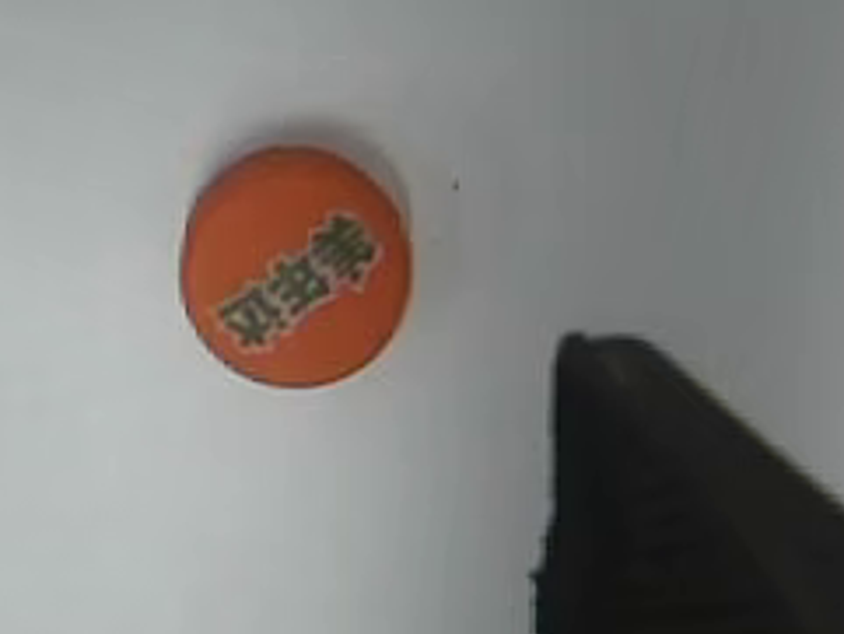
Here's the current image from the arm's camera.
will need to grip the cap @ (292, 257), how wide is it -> 29 millimetres
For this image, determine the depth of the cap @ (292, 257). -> 214 millimetres
